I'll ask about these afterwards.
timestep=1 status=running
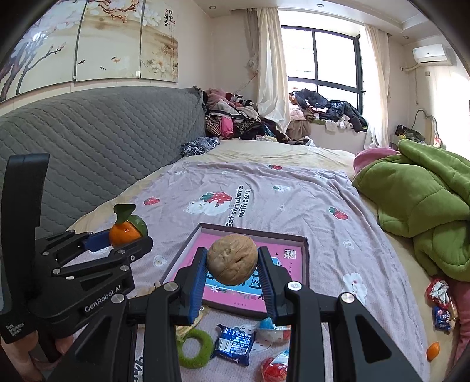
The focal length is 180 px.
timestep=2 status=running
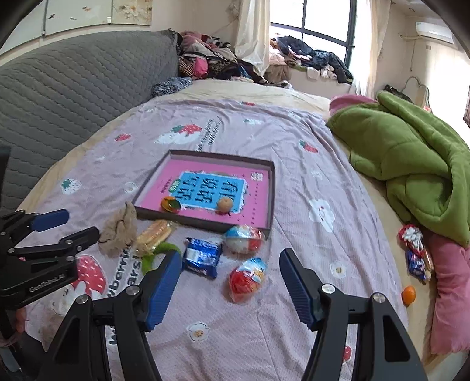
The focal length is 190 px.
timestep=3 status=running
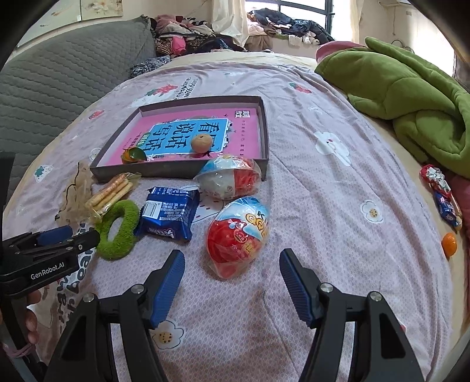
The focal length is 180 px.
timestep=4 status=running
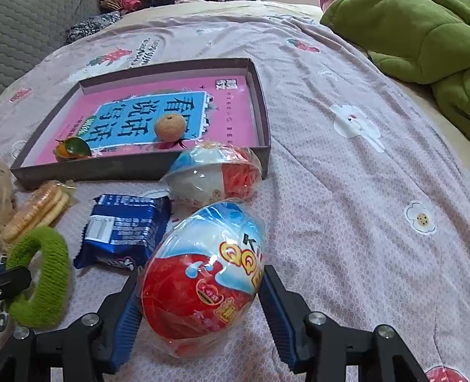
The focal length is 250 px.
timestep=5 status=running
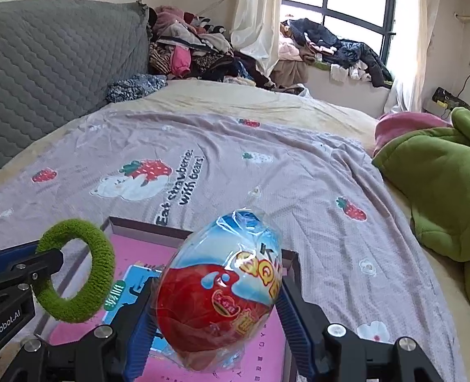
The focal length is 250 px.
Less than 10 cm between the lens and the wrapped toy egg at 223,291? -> Yes.
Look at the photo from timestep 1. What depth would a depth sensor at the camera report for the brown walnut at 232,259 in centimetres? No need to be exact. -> Around 10 cm.
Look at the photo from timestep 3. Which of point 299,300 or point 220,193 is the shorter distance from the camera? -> Point 299,300.
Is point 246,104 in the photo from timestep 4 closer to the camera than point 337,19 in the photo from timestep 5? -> Yes.
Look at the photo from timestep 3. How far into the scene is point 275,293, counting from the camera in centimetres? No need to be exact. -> Around 14 cm.
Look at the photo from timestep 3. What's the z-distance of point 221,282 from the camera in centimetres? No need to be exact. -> Around 15 cm.
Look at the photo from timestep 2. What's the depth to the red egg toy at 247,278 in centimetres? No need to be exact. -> Around 24 cm.
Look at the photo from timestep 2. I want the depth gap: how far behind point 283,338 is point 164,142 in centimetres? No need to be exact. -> Around 39 cm.
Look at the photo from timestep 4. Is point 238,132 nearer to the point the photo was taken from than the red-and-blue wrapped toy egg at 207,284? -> No.
